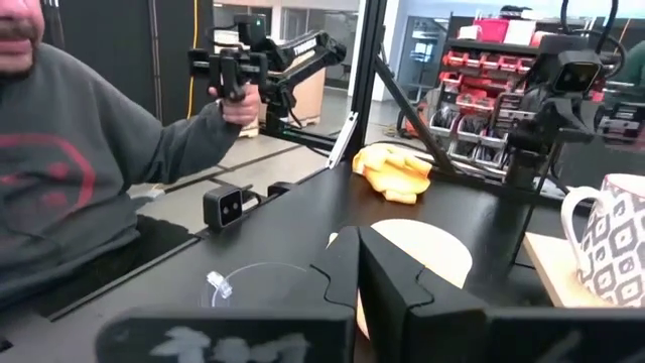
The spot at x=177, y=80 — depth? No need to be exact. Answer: around 252 cm
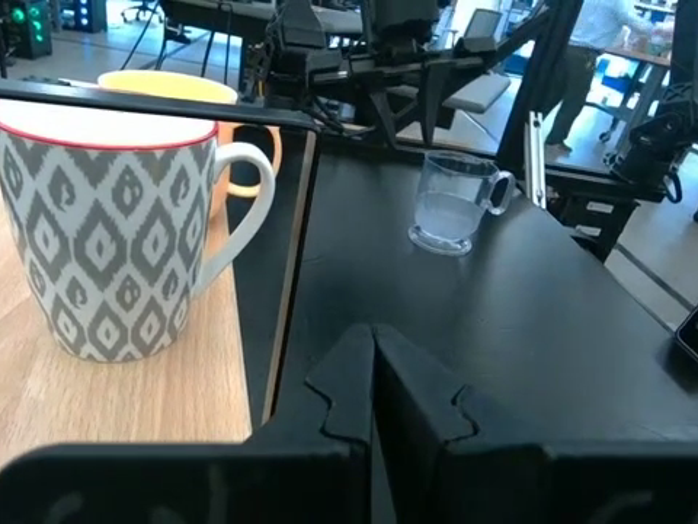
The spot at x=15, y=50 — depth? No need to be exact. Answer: around 399 cm
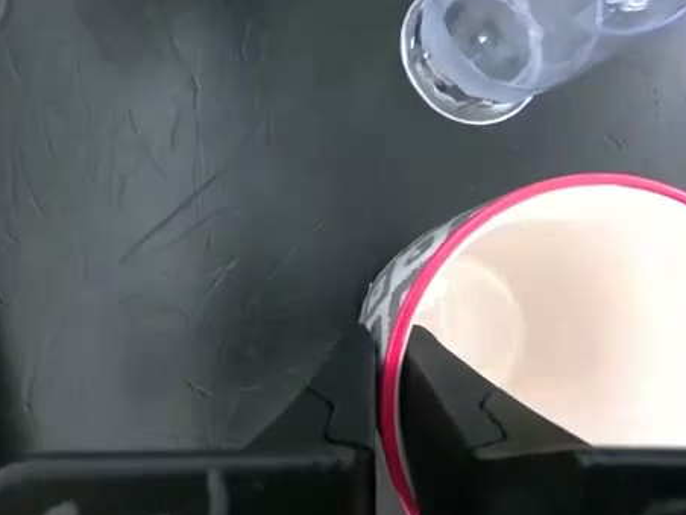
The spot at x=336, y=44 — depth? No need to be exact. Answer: around 20 cm
